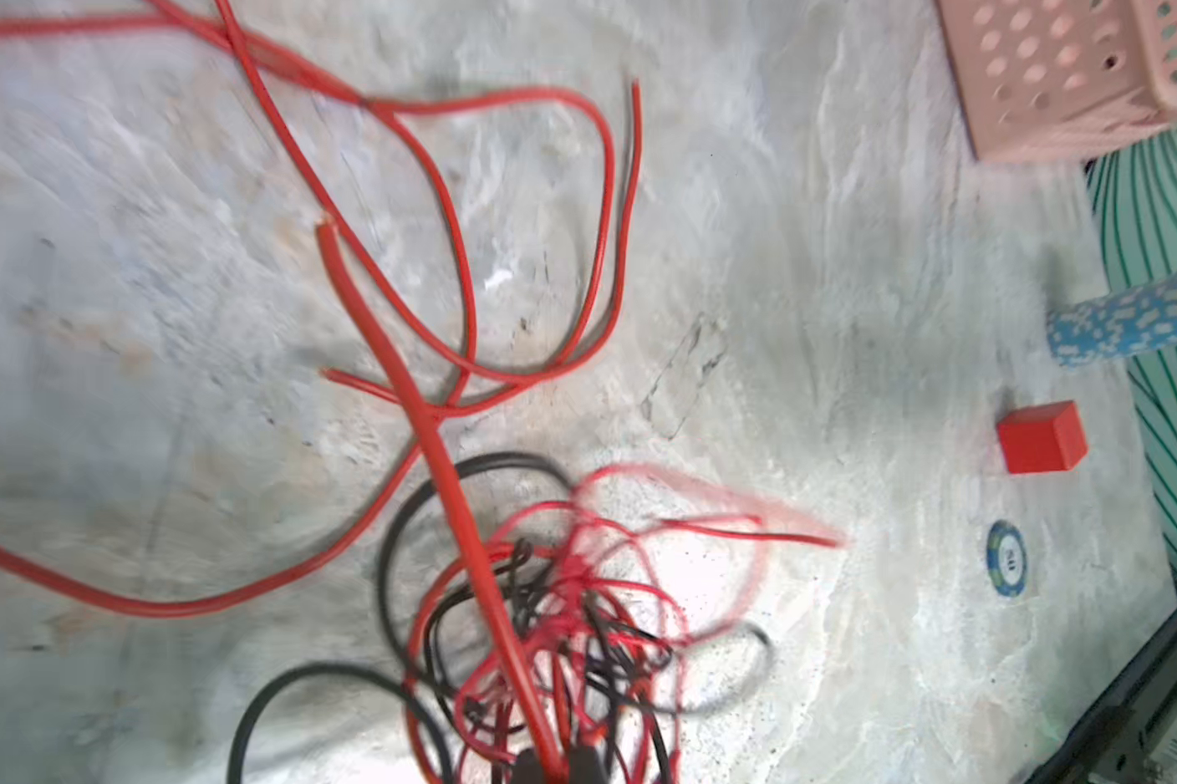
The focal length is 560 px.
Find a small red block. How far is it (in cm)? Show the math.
Position in the image: (1038, 432)
Edges: (1037, 406), (1048, 471)
Size in the image = sqrt((1048 - 1037)^2 + (471 - 406)^2) = 66 px
Physical size: about 3.5 cm
Depth = focal length * physical size / size in the image = 560 * 3.5 / 66 = 29.7 cm
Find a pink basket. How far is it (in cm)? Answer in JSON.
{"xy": [1094, 28], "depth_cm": 29.2}
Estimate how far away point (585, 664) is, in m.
0.181
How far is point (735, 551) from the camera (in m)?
0.225
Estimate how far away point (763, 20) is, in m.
0.269
